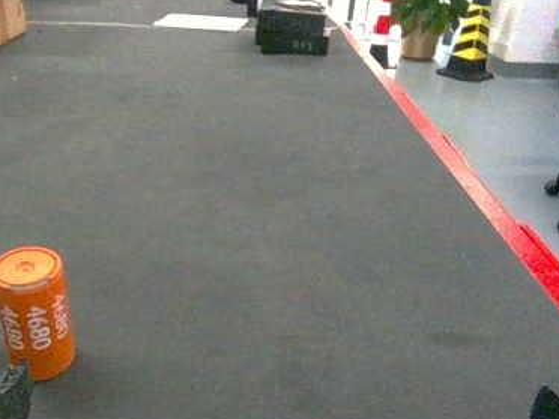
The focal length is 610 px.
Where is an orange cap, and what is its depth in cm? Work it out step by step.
Location: (33, 313)
Endpoints: (20, 247), (51, 378)
Span in pixels = √((51 - 20)² + (378 - 247)²) = 135 px
Actual span ≈ 9.2 cm
Depth = focal length × actual span / span in pixels = 610 × 9.2 / 135 = 41.6 cm
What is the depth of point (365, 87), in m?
1.051
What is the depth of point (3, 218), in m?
0.617
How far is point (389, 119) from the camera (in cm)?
92.1
